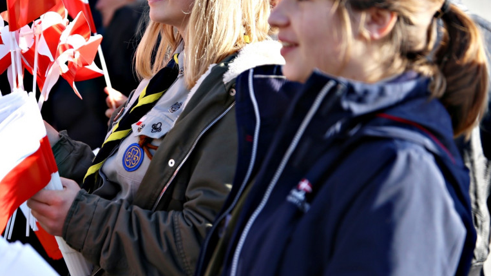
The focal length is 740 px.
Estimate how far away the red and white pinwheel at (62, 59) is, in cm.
228.1
